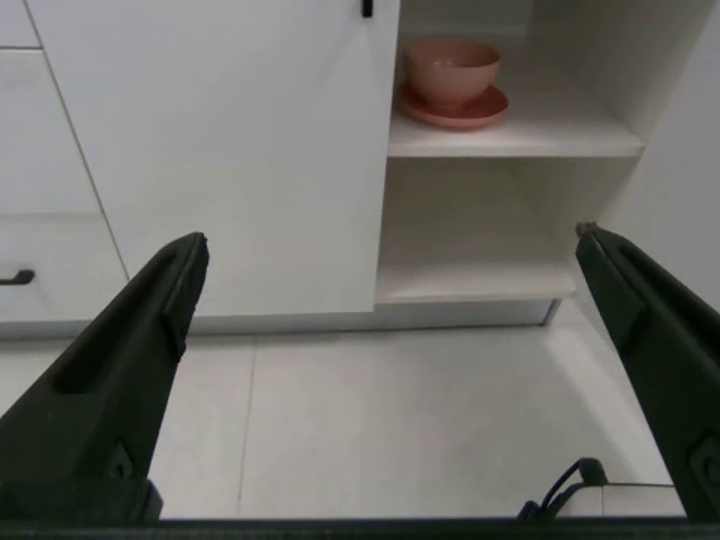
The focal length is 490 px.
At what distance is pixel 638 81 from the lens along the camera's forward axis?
2.305 feet

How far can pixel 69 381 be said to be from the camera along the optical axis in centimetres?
8.0

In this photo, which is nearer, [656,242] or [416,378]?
[656,242]

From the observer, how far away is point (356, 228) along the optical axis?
724 mm

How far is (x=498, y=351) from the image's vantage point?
91.3 cm

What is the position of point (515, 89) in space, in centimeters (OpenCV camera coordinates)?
(25.7, -29.9, 81.6)

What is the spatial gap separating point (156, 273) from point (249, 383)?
0.771 meters

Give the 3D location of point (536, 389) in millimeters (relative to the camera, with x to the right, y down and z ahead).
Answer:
(311, 211, 861)

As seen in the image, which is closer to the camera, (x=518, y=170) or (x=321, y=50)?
(x=321, y=50)

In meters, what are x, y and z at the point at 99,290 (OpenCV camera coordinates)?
(-0.400, 0.032, 0.755)

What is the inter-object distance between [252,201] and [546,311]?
605 mm

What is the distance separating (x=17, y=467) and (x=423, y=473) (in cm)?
75.2

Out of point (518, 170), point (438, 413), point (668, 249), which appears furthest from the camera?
point (518, 170)

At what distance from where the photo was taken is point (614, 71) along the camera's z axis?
2.475ft

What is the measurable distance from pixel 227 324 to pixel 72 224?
310 mm

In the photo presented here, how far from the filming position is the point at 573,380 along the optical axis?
87.7 cm

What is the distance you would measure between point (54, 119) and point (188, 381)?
0.452 m

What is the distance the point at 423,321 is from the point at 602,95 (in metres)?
0.487

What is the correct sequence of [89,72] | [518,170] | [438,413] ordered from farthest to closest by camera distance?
[518,170] > [438,413] > [89,72]

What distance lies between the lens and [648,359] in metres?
0.099

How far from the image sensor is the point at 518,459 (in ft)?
2.523

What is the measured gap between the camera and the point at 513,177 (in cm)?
107.4

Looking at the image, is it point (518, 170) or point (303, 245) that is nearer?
point (303, 245)
